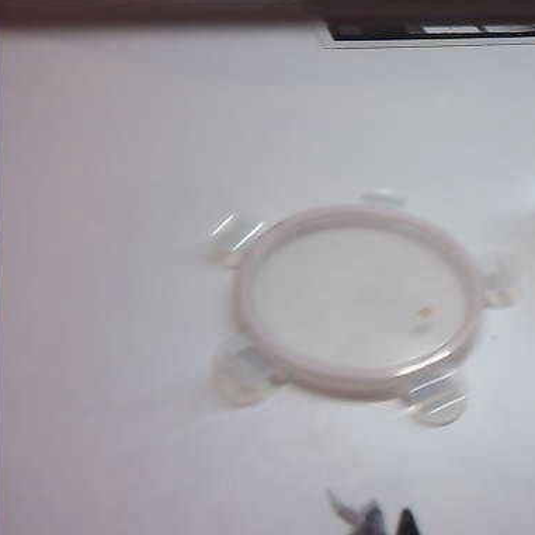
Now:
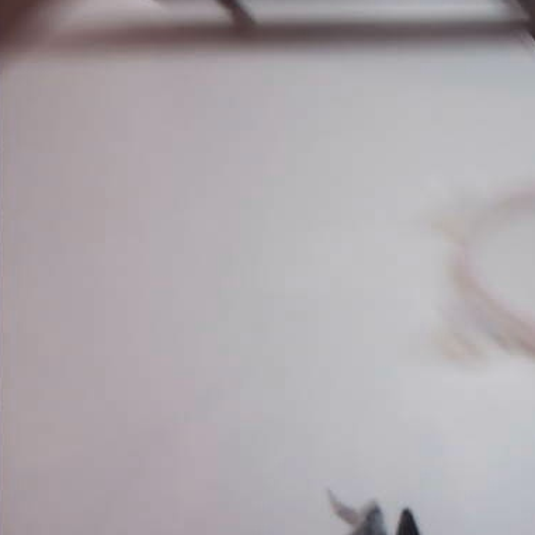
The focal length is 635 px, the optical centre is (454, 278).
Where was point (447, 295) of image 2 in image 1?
[222, 333]
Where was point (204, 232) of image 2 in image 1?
out of view
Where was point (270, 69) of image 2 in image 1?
[25, 53]
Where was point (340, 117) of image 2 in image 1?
[109, 119]
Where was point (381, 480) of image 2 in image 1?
[156, 533]
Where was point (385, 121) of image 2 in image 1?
[160, 124]
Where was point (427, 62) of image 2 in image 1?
[207, 45]
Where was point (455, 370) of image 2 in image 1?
[227, 413]
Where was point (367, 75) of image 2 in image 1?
[139, 61]
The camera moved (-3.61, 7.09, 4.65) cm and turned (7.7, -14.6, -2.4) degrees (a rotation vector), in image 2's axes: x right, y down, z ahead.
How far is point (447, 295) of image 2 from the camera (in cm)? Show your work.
Same point in image 1: (222, 333)
Lens distortion: small
Without the rotation = (222, 333) rotated by (-7.7, 14.6, 2.4) degrees = (387, 409)
Parallax in y = 409 - 295 = 114 px
Pixels from centre = 409 - 278 = 131 px
Depth = (focal length * move down - pixels from centre * move ahead) / parallax = (635 * 7.09 - 131 * 4.65) / 114 = (4502.15 - 609.15) / 114 = 3893 / 114 = 34.1 cm
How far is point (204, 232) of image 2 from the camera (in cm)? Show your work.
Same point in image 1: out of view, so can't triangulate
Estimated depth: about 38.4 cm
